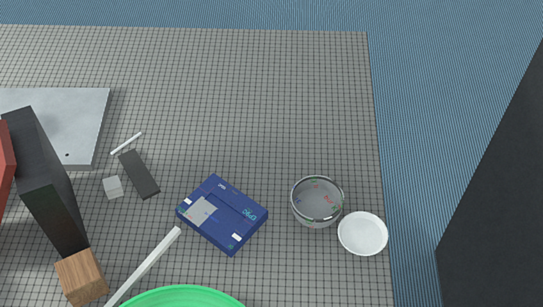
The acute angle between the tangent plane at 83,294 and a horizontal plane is 90 deg.
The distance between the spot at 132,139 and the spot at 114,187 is 95 millimetres.
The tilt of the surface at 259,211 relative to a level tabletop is 0 deg.
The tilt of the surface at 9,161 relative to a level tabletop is 30 deg.
